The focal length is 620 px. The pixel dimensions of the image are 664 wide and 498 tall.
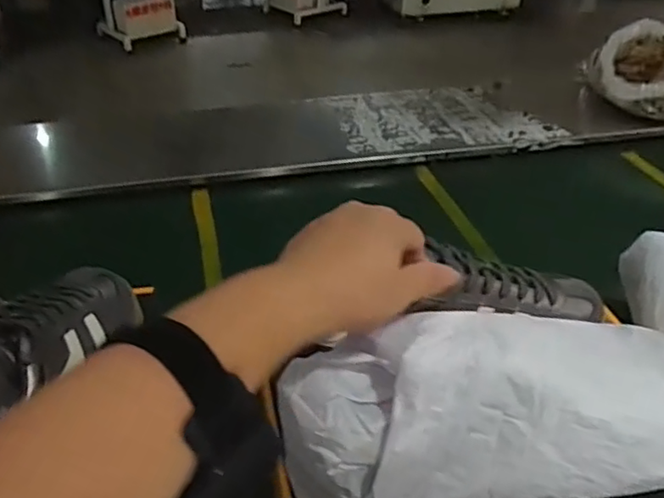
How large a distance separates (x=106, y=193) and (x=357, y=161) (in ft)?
1.672

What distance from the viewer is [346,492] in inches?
14.24

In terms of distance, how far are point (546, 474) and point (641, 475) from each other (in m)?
0.066

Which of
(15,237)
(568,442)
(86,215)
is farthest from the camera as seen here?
(86,215)

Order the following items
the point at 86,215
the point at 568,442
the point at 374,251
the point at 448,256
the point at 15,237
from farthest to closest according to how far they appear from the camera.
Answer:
the point at 86,215 > the point at 15,237 > the point at 448,256 > the point at 568,442 > the point at 374,251

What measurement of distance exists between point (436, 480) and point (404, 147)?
753 mm

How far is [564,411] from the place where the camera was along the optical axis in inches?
14.56

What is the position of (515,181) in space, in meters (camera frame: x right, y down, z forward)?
(0.303, -0.108, 1.075)

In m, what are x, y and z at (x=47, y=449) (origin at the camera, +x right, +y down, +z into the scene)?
(-0.097, 0.068, 0.201)

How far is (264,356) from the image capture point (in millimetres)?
277

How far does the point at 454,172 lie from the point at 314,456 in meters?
0.793

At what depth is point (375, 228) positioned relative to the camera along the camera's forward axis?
33.9 centimetres

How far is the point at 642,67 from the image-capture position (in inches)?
47.78

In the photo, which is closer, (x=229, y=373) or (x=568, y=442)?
(x=229, y=373)

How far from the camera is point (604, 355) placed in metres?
0.407

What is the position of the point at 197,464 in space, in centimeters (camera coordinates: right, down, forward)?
(-5.8, 9.3, 25.9)

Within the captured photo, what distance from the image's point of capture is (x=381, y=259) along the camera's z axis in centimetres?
32.9

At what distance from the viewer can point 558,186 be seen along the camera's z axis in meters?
1.096

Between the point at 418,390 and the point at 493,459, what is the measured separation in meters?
0.075

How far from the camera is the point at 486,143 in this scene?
1085mm

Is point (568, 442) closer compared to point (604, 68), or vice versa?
point (568, 442)

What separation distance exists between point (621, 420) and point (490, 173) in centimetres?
73.6

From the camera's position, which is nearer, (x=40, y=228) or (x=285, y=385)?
(x=285, y=385)
